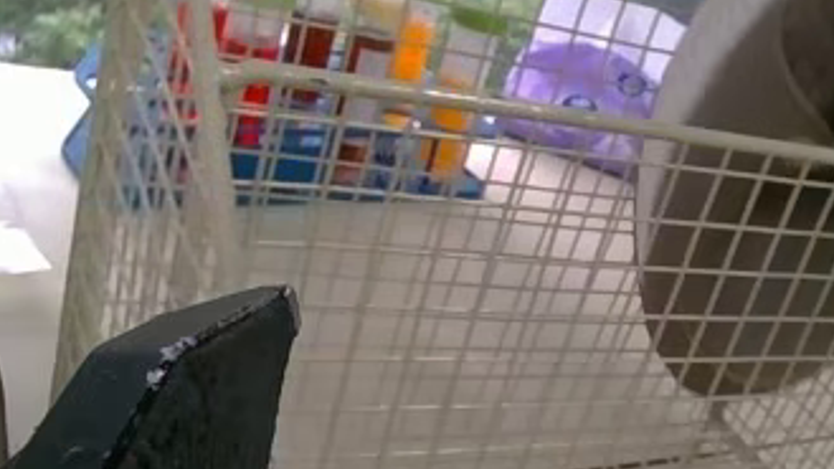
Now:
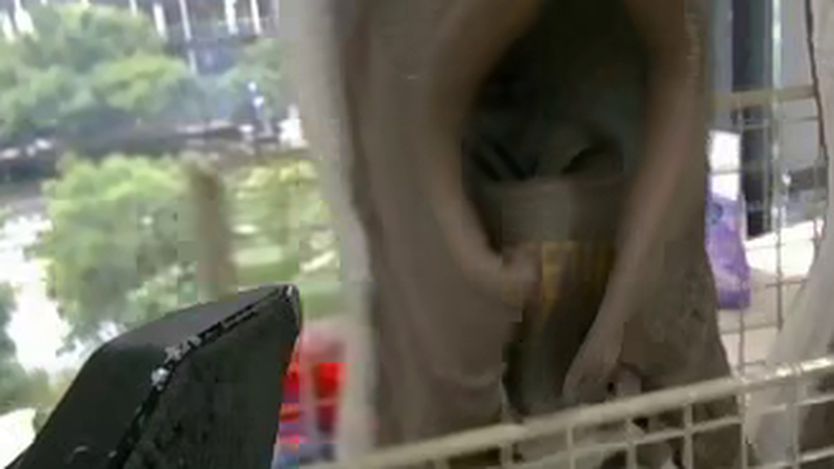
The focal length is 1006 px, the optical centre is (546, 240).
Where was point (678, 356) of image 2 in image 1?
moved
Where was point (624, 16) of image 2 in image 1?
moved
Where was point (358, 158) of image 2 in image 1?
moved
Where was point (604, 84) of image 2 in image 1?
moved
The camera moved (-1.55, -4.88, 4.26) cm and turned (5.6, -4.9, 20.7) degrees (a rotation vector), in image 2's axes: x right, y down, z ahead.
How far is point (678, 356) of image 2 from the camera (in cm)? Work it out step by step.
Match in image 1: it moved, so can't triangulate
Estimated depth: about 17.9 cm
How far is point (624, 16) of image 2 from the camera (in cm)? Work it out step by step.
Match in image 1: it moved, so can't triangulate
Estimated depth: about 16.1 cm
